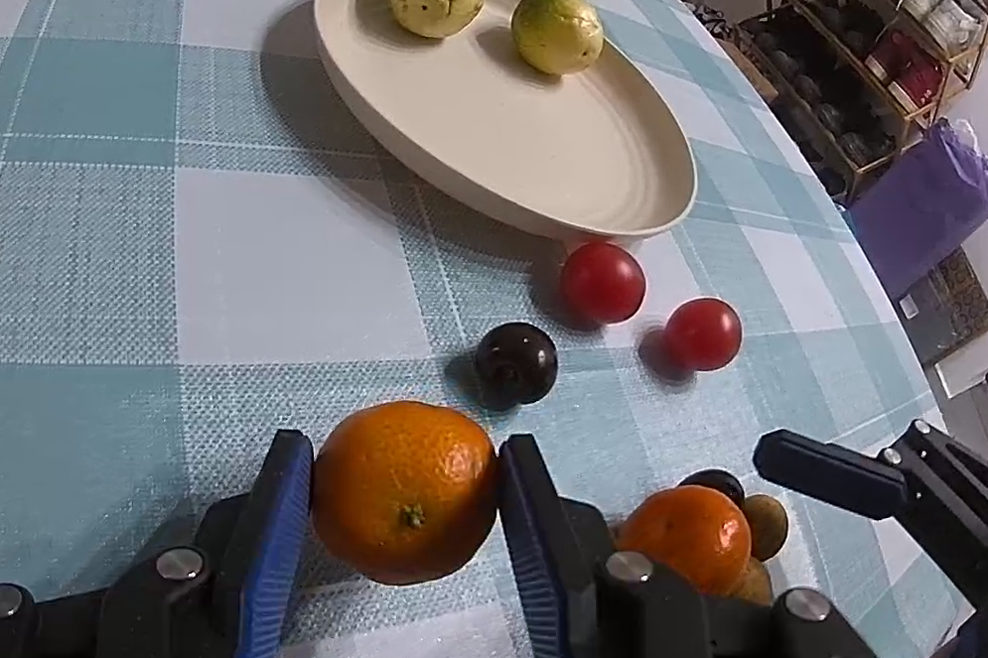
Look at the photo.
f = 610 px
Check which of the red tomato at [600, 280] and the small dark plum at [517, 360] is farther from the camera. the red tomato
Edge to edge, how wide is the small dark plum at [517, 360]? 28 mm
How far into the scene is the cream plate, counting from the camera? 313 mm
